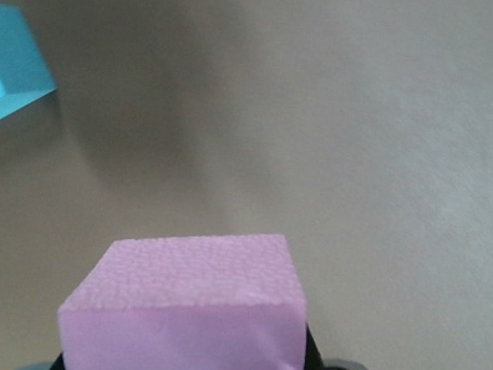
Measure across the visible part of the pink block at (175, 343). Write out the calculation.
Actual size ≈ 5.6 cm
Endpoints: (62, 343), (304, 343)
Size in pixels = 304 − 62 = 242 px
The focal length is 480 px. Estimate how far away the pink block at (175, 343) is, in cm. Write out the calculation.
Distance from the camera = focal length × actual size / size in pixels = 480 × 5.6 / 242 = 11.1 cm
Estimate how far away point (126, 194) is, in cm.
32.9
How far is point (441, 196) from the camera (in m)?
0.295
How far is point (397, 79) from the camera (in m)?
0.287
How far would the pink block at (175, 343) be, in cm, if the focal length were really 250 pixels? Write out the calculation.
Distance from the camera = focal length × actual size / size in pixels = 250 × 5.6 / 242 = 5.8 cm
